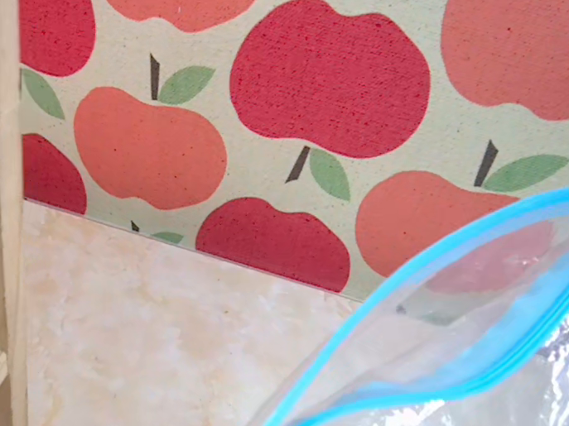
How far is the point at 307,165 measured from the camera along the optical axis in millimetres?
639

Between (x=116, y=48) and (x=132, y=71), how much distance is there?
0.03m

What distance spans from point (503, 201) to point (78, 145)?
1.519 ft

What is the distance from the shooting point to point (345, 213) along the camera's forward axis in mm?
662

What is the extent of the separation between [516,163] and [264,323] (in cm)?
27.5

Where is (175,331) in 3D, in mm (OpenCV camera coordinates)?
(-106, 107, 523)

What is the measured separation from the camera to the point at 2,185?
0.16 meters

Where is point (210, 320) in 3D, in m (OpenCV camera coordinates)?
(-0.075, 0.101, 0.549)

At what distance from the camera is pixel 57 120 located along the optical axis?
64.2 centimetres

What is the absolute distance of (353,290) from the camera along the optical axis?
0.71 m

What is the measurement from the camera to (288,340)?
562 mm

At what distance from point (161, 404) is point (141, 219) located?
11.69 inches

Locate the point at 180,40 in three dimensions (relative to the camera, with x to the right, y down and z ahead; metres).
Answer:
(-0.112, -0.163, 0.589)

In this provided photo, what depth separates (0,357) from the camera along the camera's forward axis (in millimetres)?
193

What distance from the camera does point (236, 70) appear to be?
1.962 feet

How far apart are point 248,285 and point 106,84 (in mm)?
263

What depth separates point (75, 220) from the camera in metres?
0.61
